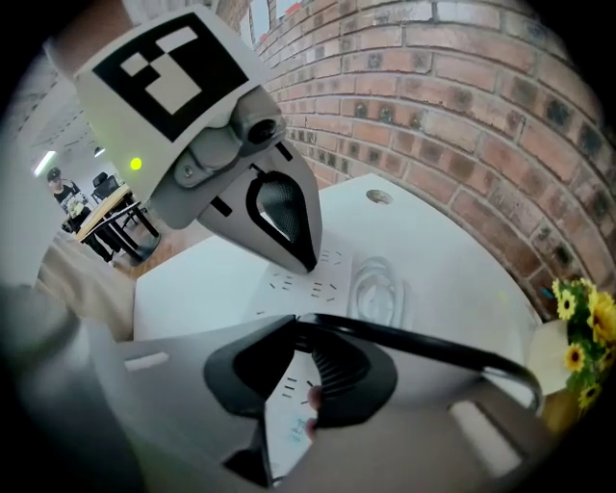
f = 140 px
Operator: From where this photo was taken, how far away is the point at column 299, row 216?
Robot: 5.3 in
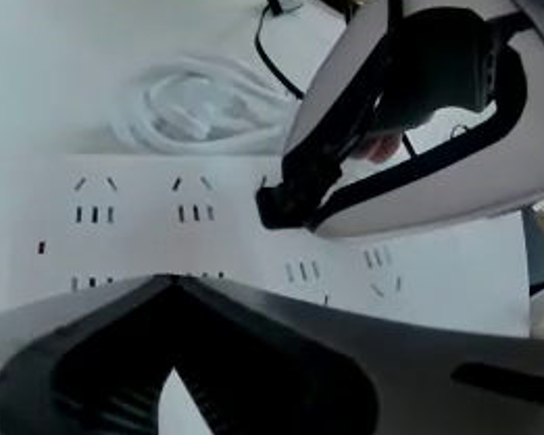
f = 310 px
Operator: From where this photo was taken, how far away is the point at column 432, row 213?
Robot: 4.1 in
